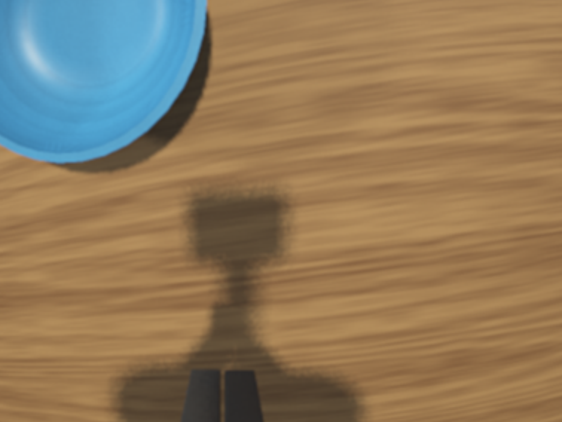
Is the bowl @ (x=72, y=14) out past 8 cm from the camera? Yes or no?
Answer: yes
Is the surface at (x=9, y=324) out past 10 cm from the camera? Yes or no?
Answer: yes
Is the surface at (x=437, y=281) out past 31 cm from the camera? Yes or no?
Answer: no
